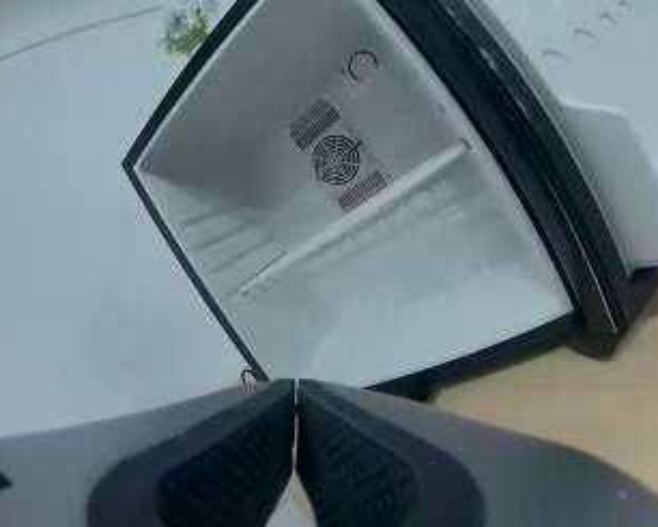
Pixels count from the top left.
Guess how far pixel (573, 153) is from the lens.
roughly 20.0 centimetres
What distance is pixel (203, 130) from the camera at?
roughly 42.1 centimetres
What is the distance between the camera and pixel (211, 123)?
roughly 41.9 centimetres
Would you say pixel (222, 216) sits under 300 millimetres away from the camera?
no
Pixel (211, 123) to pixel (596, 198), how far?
roughly 45.3 centimetres
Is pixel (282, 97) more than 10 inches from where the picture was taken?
yes
